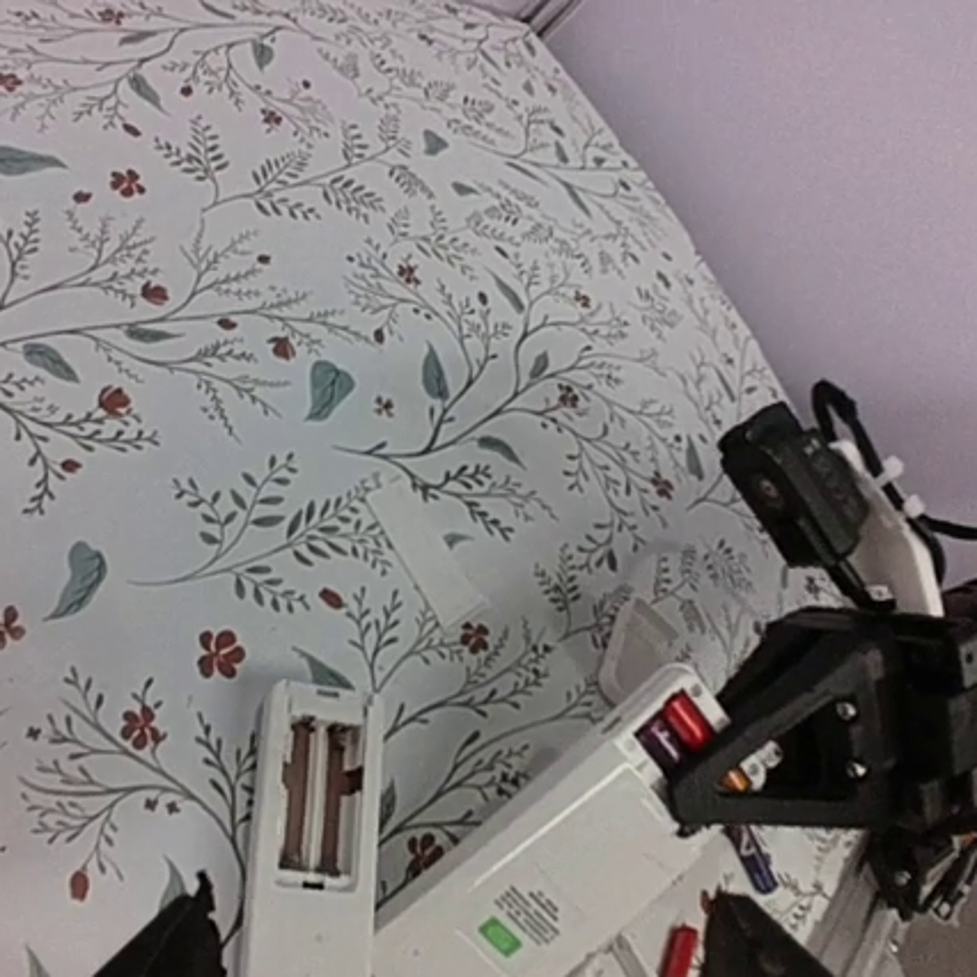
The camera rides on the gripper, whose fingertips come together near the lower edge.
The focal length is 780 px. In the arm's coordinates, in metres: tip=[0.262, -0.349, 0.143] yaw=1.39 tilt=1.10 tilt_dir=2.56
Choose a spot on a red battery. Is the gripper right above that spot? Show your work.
Red battery: at (691, 728)
Spot straight below the gripper: (160, 921)
Error right in the picture: about 0.131 m
Error up in the picture: about 0.062 m
Picture right, in the arm's axes = (cos(yaw), sin(yaw)) = (cos(1.39), sin(1.39)) = (0.180, 0.984)
Picture up, in the arm's axes = (-sin(yaw), cos(yaw)) = (-0.984, 0.180)
Move = error right * picture right + error up * picture up = 0.131 * (0.180, 0.984) + 0.062 * (-0.984, 0.180) = (-0.037, 0.140) m
Target = tip + move = (0.262, -0.349) + (-0.037, 0.140) = (0.225, -0.209) m
Distance to move = sqrt((-0.037)^2 + 0.140^2) = 0.145 m
Lined up (within 0.02 m)? 0.145 >= 0.02, so no
